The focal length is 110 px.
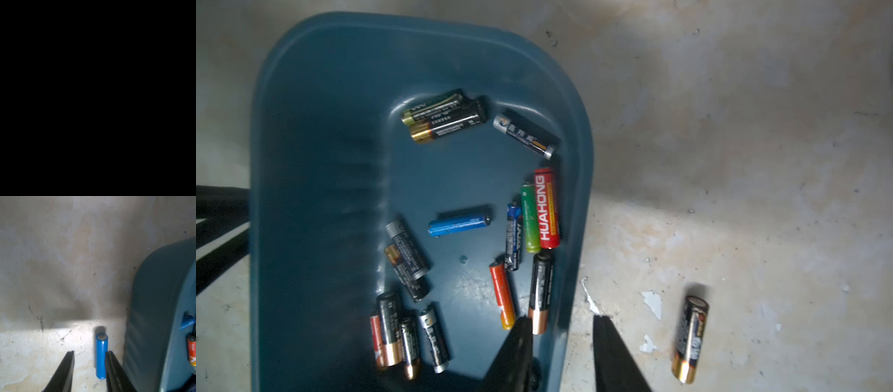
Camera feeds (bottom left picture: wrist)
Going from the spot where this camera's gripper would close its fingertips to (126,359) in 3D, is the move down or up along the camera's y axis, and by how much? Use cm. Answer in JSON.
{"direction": "down", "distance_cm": 2.0}

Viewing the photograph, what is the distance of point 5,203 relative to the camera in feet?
0.270

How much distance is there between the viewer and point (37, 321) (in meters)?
0.107

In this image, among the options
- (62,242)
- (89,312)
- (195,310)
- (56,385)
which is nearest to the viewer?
(56,385)

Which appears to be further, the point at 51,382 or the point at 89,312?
the point at 89,312

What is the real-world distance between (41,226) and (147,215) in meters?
0.102

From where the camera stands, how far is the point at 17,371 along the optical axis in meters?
0.113

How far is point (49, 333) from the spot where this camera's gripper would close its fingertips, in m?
0.051

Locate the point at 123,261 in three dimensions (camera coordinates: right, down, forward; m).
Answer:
(0.026, -0.032, 0.115)

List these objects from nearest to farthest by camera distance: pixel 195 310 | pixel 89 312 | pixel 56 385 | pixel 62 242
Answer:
pixel 56 385 < pixel 62 242 < pixel 89 312 < pixel 195 310

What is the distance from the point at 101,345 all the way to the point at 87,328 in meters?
0.022

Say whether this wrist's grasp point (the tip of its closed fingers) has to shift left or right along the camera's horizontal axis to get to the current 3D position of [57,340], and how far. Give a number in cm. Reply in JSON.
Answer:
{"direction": "left", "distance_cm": 4.0}

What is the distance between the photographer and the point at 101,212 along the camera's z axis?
0.100 meters

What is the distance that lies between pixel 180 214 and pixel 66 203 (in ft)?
0.386

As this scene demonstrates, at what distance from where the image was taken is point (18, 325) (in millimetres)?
104

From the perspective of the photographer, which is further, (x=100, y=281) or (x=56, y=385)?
(x=100, y=281)

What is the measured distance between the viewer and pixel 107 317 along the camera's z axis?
0.125m

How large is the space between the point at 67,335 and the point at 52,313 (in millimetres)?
29

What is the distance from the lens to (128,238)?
111mm

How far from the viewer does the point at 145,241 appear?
11.6 cm

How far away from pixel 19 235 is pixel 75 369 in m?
0.142

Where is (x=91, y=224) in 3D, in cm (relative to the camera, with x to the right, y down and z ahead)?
(-0.6, -6.0, 10.0)

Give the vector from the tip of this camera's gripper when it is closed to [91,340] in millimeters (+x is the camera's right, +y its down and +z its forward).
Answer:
(-3, 0, 32)

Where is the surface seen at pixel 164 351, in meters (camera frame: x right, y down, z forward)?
(0.040, 0.033, 0.068)

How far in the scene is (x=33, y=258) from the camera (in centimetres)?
9.5

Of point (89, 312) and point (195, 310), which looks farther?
point (195, 310)

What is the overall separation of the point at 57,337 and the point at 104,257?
92mm
